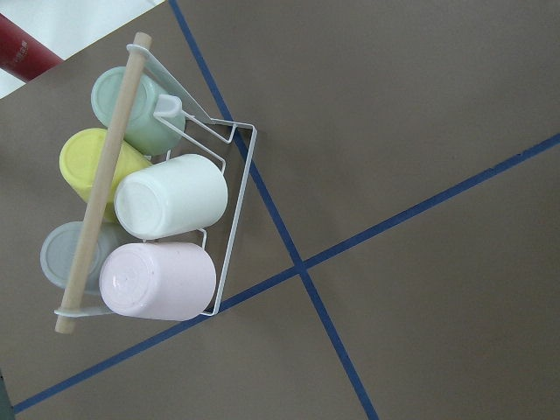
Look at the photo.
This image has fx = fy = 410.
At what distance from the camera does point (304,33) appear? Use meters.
0.503 meters
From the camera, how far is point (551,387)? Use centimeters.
39.7 centimeters
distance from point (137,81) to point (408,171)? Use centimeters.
29.3 centimeters
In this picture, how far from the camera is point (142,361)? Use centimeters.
47.6 centimeters
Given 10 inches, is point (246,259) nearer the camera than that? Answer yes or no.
no
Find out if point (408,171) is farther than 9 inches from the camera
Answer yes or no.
yes
